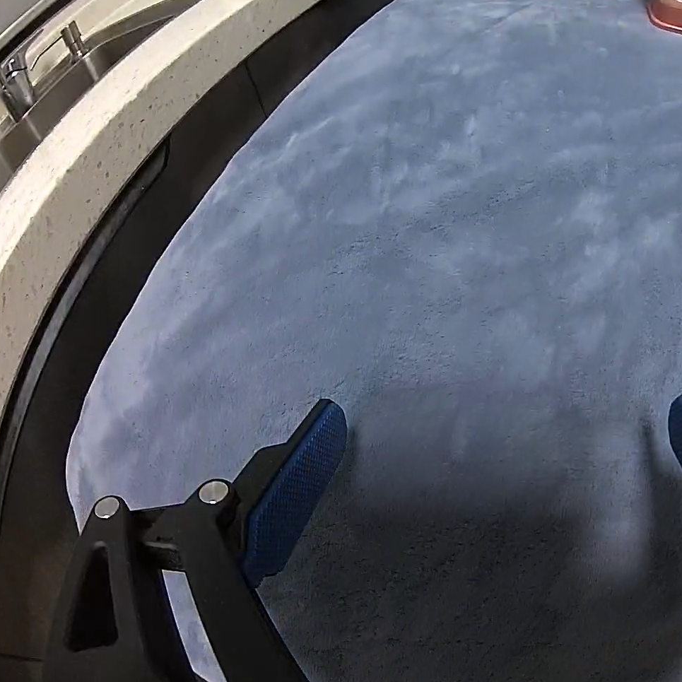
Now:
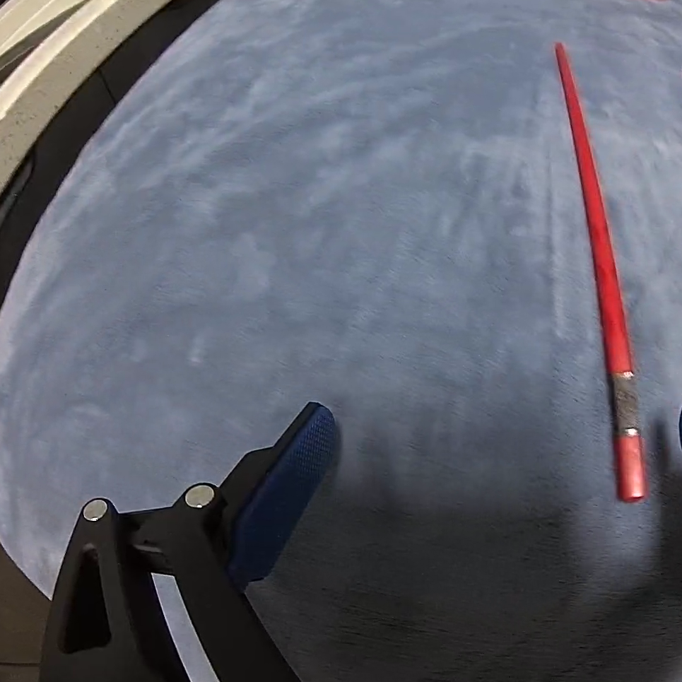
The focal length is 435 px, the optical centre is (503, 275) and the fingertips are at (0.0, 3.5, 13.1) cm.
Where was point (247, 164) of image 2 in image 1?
[494, 222]
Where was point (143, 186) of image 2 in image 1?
[345, 220]
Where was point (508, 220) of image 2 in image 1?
out of view
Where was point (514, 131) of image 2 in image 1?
out of view
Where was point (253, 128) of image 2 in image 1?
[486, 177]
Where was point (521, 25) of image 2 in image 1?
out of view
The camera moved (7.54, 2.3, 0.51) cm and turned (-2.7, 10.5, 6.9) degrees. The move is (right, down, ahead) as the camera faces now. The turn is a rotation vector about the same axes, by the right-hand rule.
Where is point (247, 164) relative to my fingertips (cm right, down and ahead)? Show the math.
In image 1: (494, 222)
Lens distortion: too large to triangulate
Estimated depth ≈ 16.8 cm
Right of the camera ≈ -11.6 cm
Down from the camera ≈ -5.0 cm
From the fingertips = (right, down, depth) - fingertips = (-11.6, -5.0, 16.8) - (0.0, 3.5, 13.1) = (-11.6, -8.5, 3.7) cm
Between the fingers? no
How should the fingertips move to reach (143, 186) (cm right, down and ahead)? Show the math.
In image 1: (345, 220)
Lens distortion: too large to triangulate
Estimated depth ≈ 15.9 cm
Right of the camera ≈ -18.2 cm
Down from the camera ≈ -4.5 cm
From the fingertips = (right, down, depth) - fingertips = (-18.2, -4.5, 15.9) - (0.0, 3.5, 13.1) = (-18.2, -8.0, 2.8) cm
Between the fingers? no
